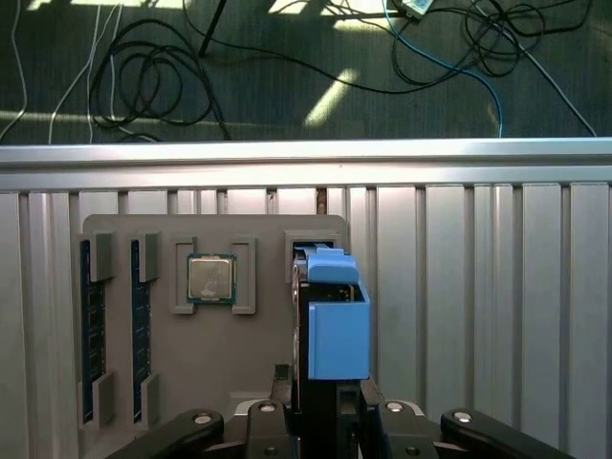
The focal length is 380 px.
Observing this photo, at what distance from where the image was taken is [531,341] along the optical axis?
30.6 centimetres

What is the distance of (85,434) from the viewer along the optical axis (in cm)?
30.2

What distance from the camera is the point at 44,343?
300 mm

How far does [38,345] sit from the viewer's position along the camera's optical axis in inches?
11.82

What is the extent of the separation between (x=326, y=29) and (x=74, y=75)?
763 mm

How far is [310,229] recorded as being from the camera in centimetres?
29.0

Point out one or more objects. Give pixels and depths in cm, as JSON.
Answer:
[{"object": "disk", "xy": [338, 329], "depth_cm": 11.7}, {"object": "slatted metal table", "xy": [478, 286], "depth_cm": 30.5}, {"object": "grey tray", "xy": [257, 363], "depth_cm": 29.7}]

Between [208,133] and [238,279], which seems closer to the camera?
[238,279]

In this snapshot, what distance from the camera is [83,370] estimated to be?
0.877 ft

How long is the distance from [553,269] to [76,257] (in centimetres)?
38.5

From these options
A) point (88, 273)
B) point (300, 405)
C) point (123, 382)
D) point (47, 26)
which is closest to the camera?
point (300, 405)

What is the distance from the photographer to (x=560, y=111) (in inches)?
45.19

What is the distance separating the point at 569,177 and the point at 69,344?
0.425 metres

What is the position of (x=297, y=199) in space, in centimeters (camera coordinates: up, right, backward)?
(2.8, -0.7, -30.1)

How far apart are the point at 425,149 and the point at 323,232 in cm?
10.6

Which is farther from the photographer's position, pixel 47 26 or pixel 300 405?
pixel 47 26

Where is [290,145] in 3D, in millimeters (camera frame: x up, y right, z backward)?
(70, -13, -300)

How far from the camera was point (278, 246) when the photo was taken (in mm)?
292
